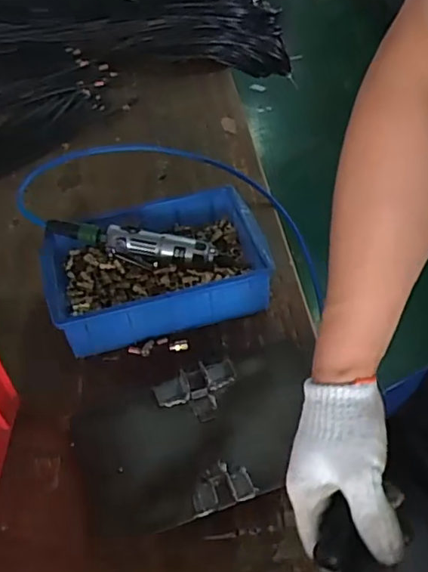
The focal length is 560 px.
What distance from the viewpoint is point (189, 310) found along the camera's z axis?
72.7 cm

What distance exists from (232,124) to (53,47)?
0.512 meters

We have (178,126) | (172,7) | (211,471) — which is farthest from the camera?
(172,7)

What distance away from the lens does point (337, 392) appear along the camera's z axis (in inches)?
16.49

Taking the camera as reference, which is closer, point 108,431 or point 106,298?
point 108,431

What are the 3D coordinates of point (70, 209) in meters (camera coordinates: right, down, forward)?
(-0.267, -0.142, 1.037)

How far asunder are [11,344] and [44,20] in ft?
2.993

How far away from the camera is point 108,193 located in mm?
1027

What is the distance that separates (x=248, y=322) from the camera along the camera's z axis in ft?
2.513

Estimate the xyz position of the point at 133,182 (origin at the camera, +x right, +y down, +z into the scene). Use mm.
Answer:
(-146, -187, 1010)

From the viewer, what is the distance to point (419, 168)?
0.400 metres

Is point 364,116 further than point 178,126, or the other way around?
point 178,126

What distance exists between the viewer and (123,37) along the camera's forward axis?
4.353 ft

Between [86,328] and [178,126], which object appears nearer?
[86,328]

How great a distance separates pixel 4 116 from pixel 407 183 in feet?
3.258

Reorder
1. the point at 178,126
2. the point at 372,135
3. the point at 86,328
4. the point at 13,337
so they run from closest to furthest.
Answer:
the point at 372,135 → the point at 86,328 → the point at 13,337 → the point at 178,126

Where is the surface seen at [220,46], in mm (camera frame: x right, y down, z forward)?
(14, -559, 1312)

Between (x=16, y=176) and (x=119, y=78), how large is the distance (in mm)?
374

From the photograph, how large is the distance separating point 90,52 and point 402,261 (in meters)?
1.111

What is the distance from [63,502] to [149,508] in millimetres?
98

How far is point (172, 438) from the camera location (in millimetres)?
635

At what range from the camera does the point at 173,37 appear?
1.306 metres

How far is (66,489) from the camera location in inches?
23.99
